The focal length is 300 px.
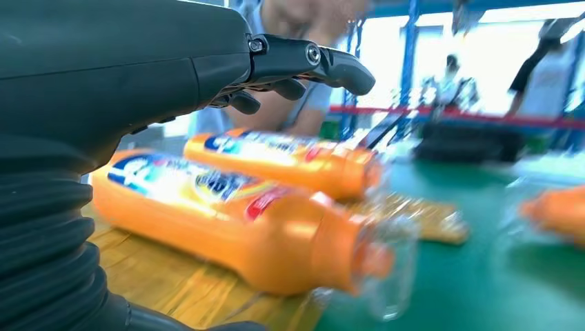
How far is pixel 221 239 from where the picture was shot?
21.1cm

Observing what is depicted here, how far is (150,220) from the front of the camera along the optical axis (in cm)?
24.7

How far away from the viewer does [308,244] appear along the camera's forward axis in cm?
18.7

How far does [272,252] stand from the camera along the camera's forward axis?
0.191 m

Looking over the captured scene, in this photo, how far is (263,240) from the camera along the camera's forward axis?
7.64 inches

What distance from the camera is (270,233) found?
7.64 inches

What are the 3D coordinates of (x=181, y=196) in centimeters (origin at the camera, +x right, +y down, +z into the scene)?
(-8.8, 2.2, 23.7)

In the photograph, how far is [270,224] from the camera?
0.644ft

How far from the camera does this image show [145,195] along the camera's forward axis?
0.250 meters

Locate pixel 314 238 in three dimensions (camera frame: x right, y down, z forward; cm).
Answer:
(1.4, 4.4, 18.7)

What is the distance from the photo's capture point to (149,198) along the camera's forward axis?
248 millimetres

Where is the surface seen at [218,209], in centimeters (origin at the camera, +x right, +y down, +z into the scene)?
(-5.4, 3.1, 21.8)
